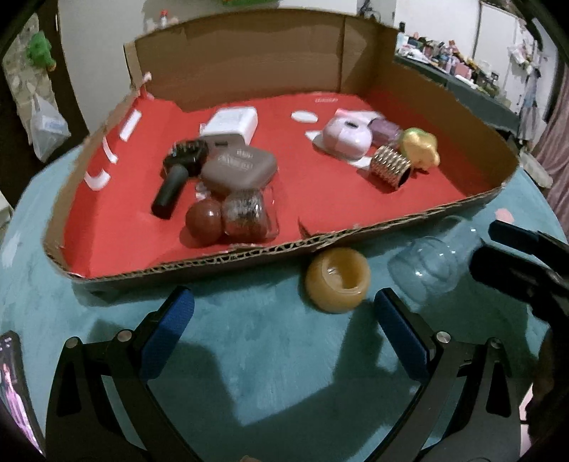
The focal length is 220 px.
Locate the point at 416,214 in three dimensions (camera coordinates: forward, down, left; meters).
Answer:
(0.095, -0.006, -0.067)

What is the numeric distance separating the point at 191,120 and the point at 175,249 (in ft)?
0.642

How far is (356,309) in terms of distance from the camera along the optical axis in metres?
0.111

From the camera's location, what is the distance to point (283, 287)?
0.119m

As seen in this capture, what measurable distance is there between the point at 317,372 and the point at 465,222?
0.176 metres

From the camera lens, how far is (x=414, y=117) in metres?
0.226

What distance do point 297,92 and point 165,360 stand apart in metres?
0.336

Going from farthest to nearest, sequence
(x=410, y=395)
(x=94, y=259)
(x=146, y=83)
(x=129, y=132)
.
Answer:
(x=146, y=83), (x=129, y=132), (x=94, y=259), (x=410, y=395)

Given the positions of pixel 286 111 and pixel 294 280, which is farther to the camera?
pixel 286 111

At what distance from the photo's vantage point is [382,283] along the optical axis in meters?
0.119

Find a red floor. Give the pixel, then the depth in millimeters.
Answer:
(107,227), 113 millimeters

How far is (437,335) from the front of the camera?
2.43 inches

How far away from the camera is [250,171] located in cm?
14.5

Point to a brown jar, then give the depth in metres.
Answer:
(231, 217), 0.117 metres

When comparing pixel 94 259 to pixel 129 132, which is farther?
pixel 129 132

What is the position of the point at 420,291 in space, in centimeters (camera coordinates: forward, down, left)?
(11.4, 4.0, -8.6)

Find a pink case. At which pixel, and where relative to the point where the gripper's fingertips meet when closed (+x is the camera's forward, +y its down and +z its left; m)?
(347, 133), offset (0.039, -0.114, -0.055)

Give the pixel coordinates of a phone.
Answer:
(16, 387)

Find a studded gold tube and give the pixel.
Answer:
(389, 165)

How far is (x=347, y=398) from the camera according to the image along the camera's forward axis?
81mm

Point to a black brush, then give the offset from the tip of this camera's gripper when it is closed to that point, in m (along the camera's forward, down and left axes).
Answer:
(180, 169), offset (0.022, -0.079, 0.079)

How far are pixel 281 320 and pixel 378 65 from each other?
0.371 m

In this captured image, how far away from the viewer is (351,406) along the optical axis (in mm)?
78
